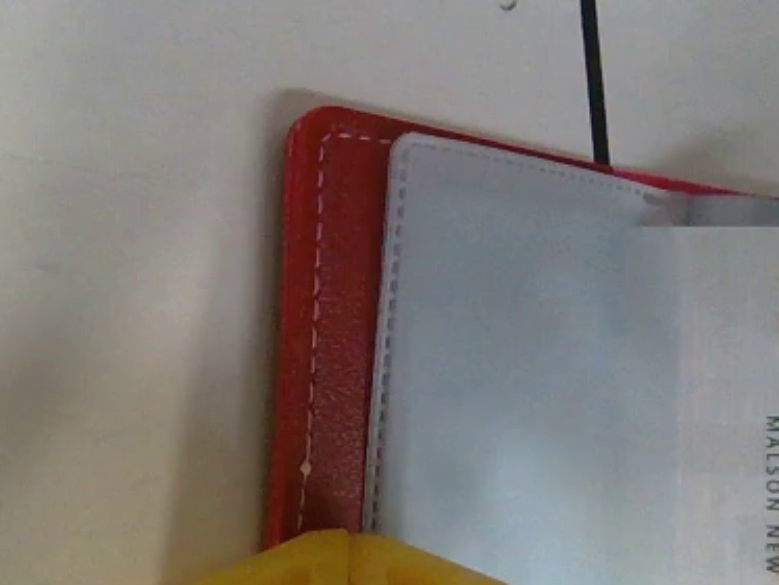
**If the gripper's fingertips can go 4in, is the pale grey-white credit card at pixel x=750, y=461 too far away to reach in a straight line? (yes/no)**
no

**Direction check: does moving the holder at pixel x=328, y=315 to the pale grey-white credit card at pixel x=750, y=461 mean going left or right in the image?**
right

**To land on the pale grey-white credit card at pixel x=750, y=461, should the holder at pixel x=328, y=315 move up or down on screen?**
down

